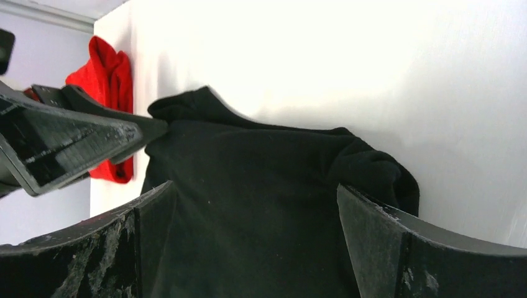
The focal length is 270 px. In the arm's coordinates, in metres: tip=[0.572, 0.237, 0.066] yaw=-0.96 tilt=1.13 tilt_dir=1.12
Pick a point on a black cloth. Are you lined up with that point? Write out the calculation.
Black cloth: pixel (256, 173)
Where the gripper would land, going straight down: (292, 184)
Error right in the image ≈ -0.031 m
Error up in the image ≈ 0.007 m
Image right, in the arm's axes = (cos(yaw), sin(yaw)) = (cos(-0.96), sin(-0.96)) = (0.574, -0.819)
Image up, in the arm's axes = (-sin(yaw), cos(yaw)) = (0.819, 0.574)
Move = error right × image right + error up × image up = -0.031 × (0.574, -0.819) + 0.007 × (0.819, 0.574) = (-0.012, 0.029) m
Target = tip + move = (0.572, 0.237) + (-0.012, 0.029) = (0.560, 0.266) m
Distance to move = √((-0.012)² + 0.029²) = 0.031 m
Lined up (within 0.02 m)? 0.031 ≥ 0.02, so no
